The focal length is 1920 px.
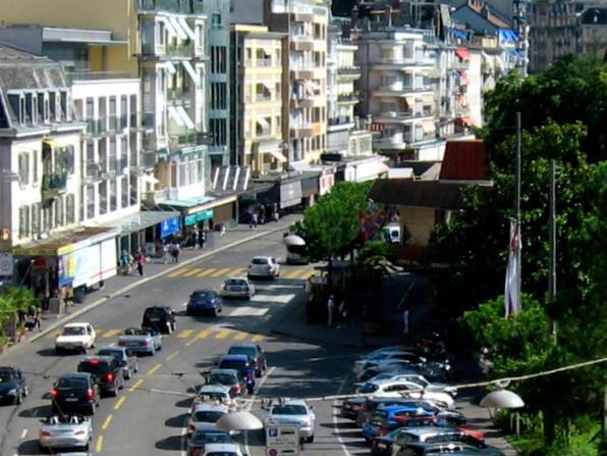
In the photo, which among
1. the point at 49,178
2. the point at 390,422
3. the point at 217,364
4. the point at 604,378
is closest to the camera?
the point at 604,378

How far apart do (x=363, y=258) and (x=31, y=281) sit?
44.4 ft

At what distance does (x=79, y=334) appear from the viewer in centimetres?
6949

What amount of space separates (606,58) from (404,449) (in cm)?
2277

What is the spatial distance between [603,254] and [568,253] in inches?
809

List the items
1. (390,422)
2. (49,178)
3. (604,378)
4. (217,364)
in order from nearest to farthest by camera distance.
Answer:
(604,378) < (390,422) < (217,364) < (49,178)

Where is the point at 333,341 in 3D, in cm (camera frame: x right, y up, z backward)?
(118, -444, -7550)

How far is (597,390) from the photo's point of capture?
4069cm

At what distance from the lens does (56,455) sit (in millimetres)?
48411

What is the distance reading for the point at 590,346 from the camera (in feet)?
136

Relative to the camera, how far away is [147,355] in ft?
230

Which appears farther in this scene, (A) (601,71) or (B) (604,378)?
(A) (601,71)

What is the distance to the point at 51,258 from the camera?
77798 millimetres

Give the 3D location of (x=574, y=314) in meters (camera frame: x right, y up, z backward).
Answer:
(5.97, -1.91, -42.01)

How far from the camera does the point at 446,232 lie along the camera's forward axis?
6932cm

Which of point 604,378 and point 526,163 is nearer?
point 604,378

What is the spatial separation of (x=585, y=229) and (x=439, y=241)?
29.3 m

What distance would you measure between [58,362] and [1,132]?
1186 cm

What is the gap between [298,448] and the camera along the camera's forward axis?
4521 centimetres

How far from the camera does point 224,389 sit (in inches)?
2332

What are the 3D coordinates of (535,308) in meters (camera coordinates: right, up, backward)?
(6.69, -2.33, -55.25)

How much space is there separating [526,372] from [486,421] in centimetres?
969

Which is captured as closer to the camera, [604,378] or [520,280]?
[604,378]
